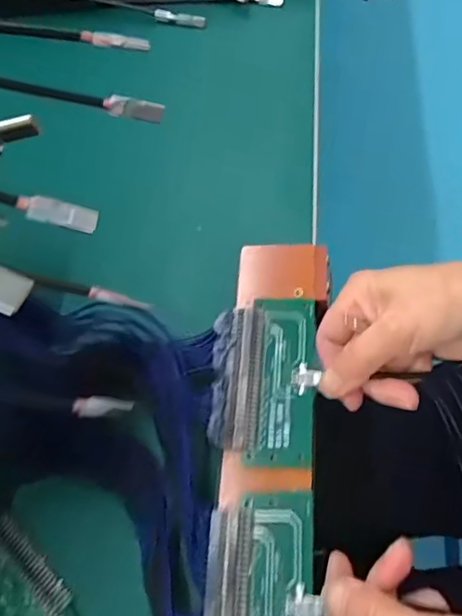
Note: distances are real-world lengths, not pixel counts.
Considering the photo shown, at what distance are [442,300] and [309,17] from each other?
334 millimetres

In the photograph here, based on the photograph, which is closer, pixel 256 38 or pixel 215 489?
pixel 215 489

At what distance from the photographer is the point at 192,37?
1.597ft

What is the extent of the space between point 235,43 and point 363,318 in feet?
1.065

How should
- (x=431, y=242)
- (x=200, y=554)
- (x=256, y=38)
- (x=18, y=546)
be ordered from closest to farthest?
(x=200, y=554), (x=18, y=546), (x=256, y=38), (x=431, y=242)

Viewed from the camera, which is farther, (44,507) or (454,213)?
(454,213)

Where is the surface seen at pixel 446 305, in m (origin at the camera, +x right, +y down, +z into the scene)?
(0.119, -0.002, 0.284)

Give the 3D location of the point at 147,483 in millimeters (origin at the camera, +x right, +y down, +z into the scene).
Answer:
(-41, 91, 322)

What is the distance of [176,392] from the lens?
33.4 cm

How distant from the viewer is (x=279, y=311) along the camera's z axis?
0.344 m

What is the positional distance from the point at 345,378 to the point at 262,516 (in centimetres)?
8.3

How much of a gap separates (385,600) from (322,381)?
0.108 metres

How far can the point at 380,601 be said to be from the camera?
267 mm

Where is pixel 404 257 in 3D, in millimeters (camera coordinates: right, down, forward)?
(892, -265, 2646)

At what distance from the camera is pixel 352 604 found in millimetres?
271

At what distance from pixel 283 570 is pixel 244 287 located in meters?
0.159

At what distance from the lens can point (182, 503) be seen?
313 mm

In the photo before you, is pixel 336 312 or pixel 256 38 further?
pixel 256 38

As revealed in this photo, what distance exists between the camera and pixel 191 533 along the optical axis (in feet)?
1.004

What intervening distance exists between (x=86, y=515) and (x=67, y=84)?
0.349m

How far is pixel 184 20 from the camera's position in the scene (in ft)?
1.534

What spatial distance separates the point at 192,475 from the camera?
31.7 centimetres

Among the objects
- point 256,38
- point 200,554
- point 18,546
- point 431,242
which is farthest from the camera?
point 431,242
